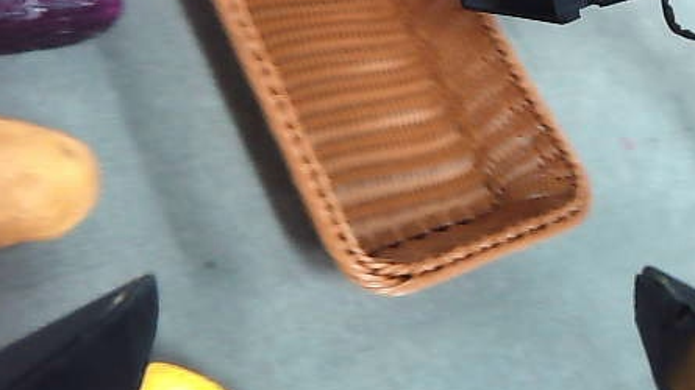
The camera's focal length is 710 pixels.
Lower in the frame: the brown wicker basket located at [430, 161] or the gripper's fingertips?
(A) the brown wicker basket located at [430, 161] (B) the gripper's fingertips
B
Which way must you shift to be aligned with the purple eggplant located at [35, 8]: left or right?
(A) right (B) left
B
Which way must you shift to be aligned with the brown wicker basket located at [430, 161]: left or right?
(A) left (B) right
B
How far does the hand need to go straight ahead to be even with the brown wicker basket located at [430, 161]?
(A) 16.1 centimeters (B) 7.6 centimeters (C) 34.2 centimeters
C
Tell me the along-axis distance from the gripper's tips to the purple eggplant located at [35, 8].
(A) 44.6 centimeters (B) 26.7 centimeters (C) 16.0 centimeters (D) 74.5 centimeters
B
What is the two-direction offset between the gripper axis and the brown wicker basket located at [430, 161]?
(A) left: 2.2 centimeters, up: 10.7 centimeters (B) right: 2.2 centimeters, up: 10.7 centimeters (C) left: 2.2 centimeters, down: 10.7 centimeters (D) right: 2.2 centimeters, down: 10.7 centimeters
D
